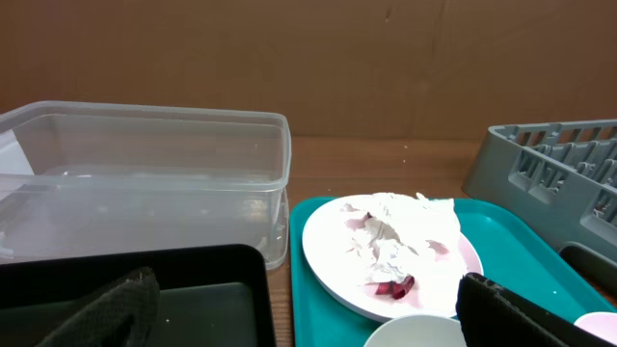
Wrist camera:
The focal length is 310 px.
### Distance from the jaw tips to the plate located at [382, 308] along the approach axis? Use m. Leave out the unit.
0.127

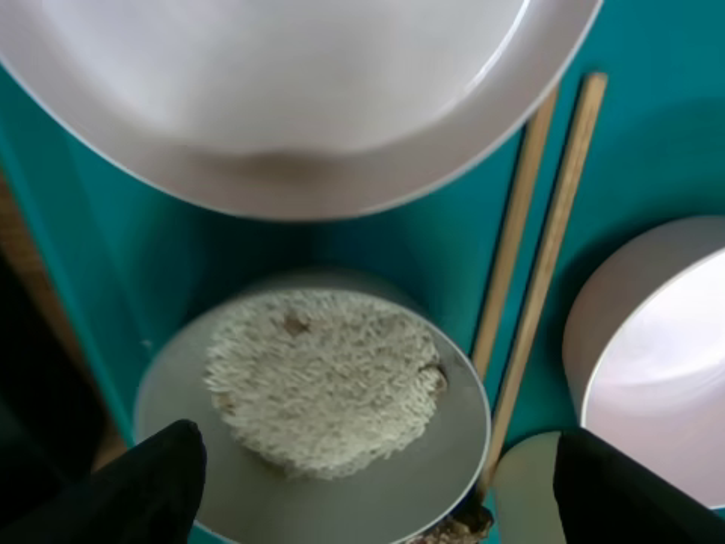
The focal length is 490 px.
### Distance from the jaw tips to the large white plate located at [284, 108] along the approach axis? Use m. Leave out the unit.
0.099

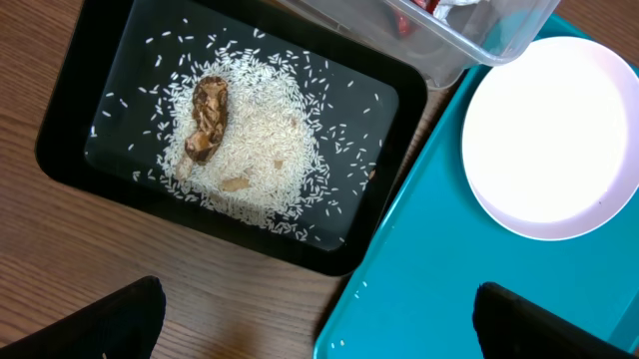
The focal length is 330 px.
### Distance from the jaw tips to the small brown food scrap located at [234, 184] along the approach axis? Use m. Leave out the unit.
0.189

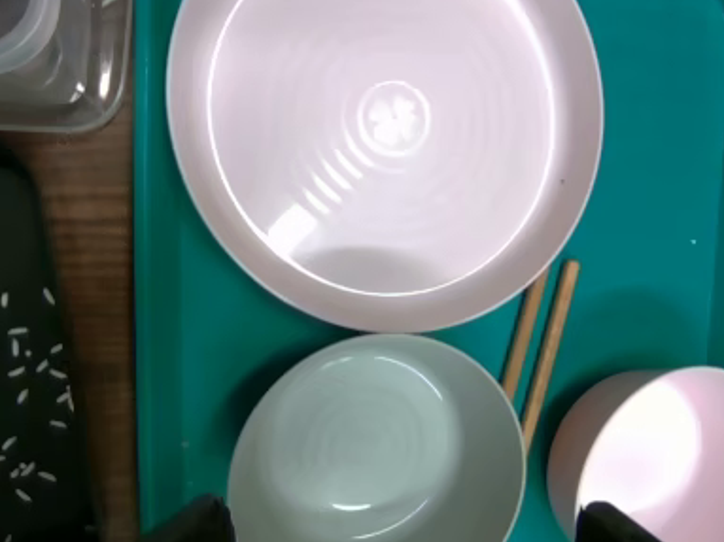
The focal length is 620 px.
### Distance from the jaw tips to the small white bowl located at [666, 448] along the approach axis? Use m. Leave out the unit.
0.194

